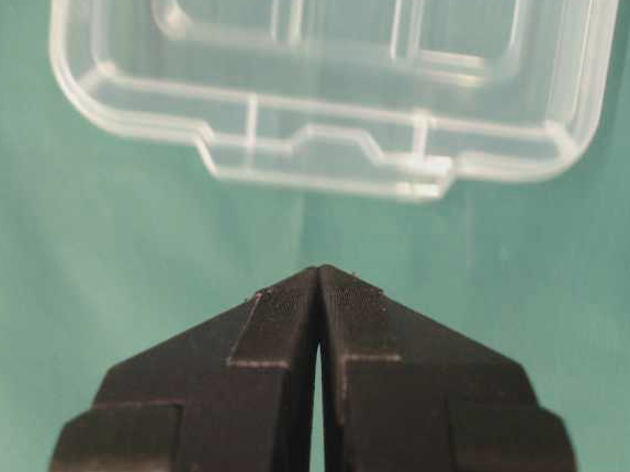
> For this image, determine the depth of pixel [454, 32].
Close to 0.26 m.
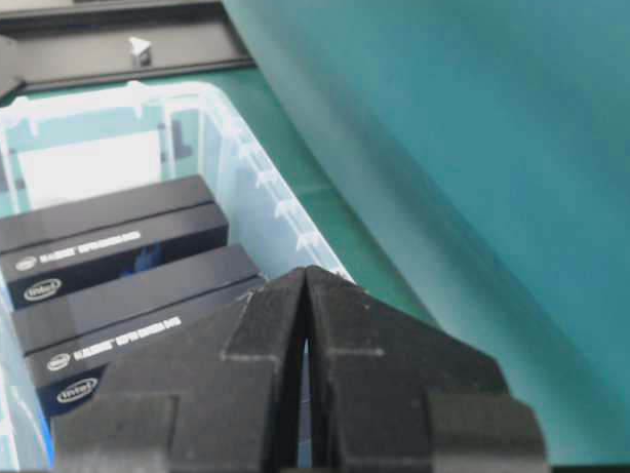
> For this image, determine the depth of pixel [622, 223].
Close to 0.39 m.
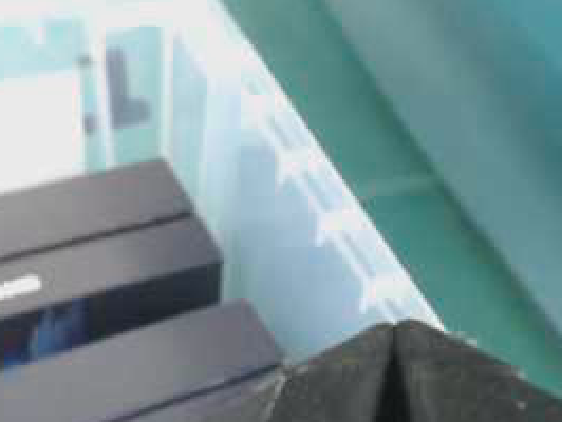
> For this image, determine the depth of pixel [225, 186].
Close to 0.46 m.
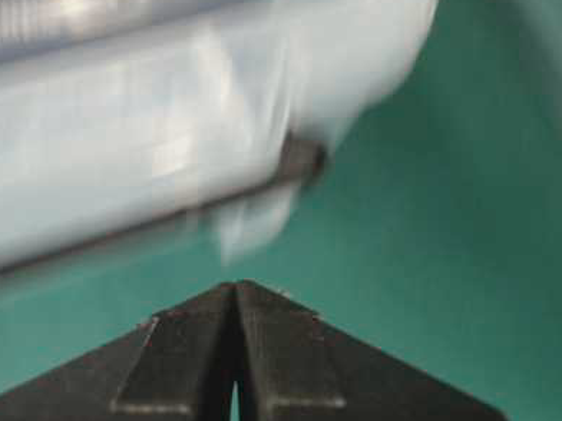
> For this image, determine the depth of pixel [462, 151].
Close to 0.29 m.
